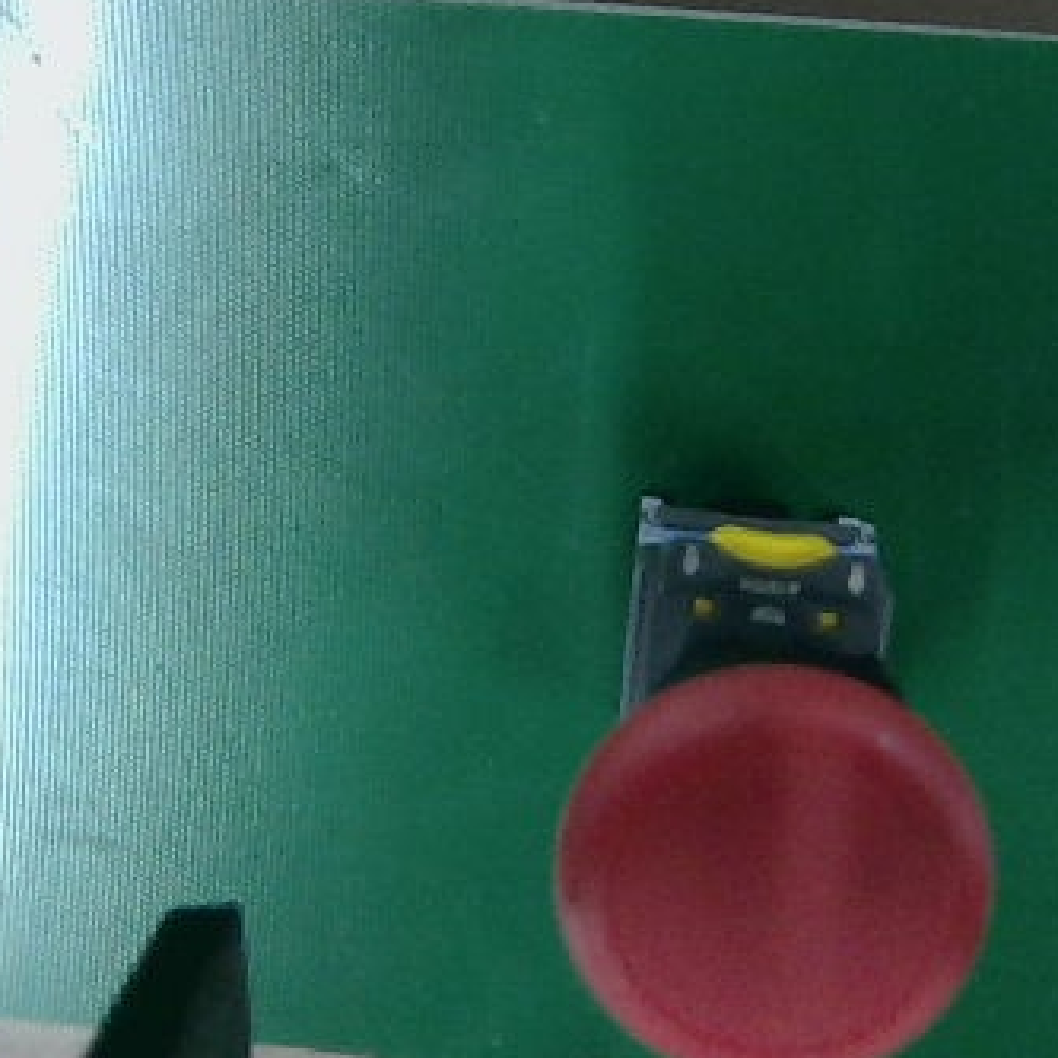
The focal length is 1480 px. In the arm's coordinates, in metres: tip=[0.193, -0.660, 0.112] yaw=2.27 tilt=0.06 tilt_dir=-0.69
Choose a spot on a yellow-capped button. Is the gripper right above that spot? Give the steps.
Yellow-capped button: at (764, 548)
Going straight down, the gripper lands at: (683, 929)
Offset right in the picture ≈ 0.010 m
Offset up in the picture ≈ 0.036 m
Picture right, in the arm's axes = (cos(yaw), sin(yaw)) = (cos(2.27), sin(2.27)) = (-0.644, 0.765)
Picture up, in the arm's axes = (-sin(yaw), cos(yaw)) = (-0.765, -0.644)
Move = offset right · picture right + offset up · picture up = 0.010 · (-0.644, 0.765) + 0.036 · (-0.765, -0.644) = (-0.034, -0.016) m
Goal = tip + move = (0.193, -0.660) + (-0.034, -0.016) = (0.159, -0.676) m
Length of the move = √((-0.034)² + (-0.016)²) = 0.038 m
Lined up (within 0.02 m)? 0.038 ≥ 0.02, so no
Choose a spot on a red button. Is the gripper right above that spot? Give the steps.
Red button: at (776, 843)
Going straight down, the gripper lands at: (683, 929)
Offset right in the picture ≈ 0.010 m
Offset up in the picture ≈ 0.011 m
Picture right, in the arm's axes = (cos(yaw), sin(yaw)) = (cos(2.27), sin(2.27)) = (-0.644, 0.765)
Picture up, in the arm's axes = (-sin(yaw), cos(yaw)) = (-0.765, -0.644)
Move = offset right · picture right + offset up · picture up = 0.010 · (-0.644, 0.765) + 0.011 · (-0.765, -0.644) = (-0.015, 0.001) m
Goal = tip + move = (0.193, -0.660) + (-0.015, 0.001) = (0.178, -0.659) m
Length of the move = √((-0.015)² + 0.001²) = 0.015 m
Lined up (within 0.02 m)? 0.015 < 0.02, so yes
